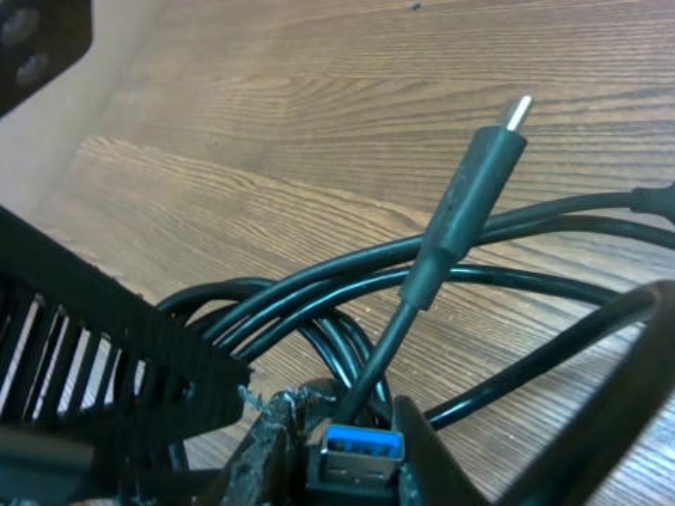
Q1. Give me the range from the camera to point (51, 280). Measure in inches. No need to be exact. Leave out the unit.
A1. 4

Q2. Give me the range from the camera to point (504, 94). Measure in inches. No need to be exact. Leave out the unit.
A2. 14

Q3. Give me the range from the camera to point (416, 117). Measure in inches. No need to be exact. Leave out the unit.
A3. 15

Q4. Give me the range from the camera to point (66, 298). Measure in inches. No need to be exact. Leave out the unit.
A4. 4

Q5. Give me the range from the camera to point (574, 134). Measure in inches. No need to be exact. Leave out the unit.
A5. 12

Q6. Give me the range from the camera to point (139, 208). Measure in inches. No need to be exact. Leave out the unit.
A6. 24

